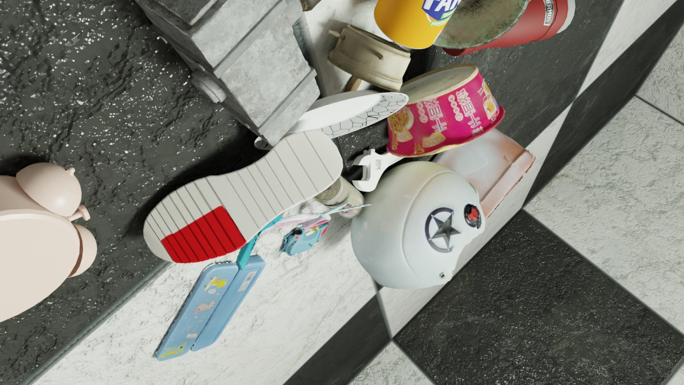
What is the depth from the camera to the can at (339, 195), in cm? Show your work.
Opposite edges: (328, 187), (359, 213)
True span parallel to the image plane ≈ 6.6 cm
Span in the image = √((359 - 328)² + (213 - 187)²) = 40 px
Focal length ≈ 490 px
Distance from the camera = focal length · true span / span in the image = 490 · 6.6 / 40 = 80.8 cm
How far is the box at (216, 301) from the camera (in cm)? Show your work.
Opposite edges: (156, 357), (260, 257)
True span parallel to the image plane ≈ 23.4 cm
Span in the image = √((260 - 156)² + (357 - 257)²) = 144 px
Distance from the camera = focal length · true span / span in the image = 490 · 23.4 / 144 = 79.6 cm
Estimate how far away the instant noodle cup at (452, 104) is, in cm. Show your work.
Opposite edges: (386, 148), (504, 108)
True span parallel to the image plane ≈ 18.1 cm
Span in the image = √((504 - 386)² + (148 - 108)²) = 125 px
Distance from the camera = focal length · true span / span in the image = 490 · 18.1 / 125 = 71.0 cm
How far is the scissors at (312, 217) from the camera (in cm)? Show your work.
Opposite edges: (268, 229), (370, 204)
True span parallel to the image plane ≈ 16.2 cm
Span in the image = √((370 - 268)² + (229 - 204)²) = 105 px
Distance from the camera = focal length · true span / span in the image = 490 · 16.2 / 105 = 75.6 cm
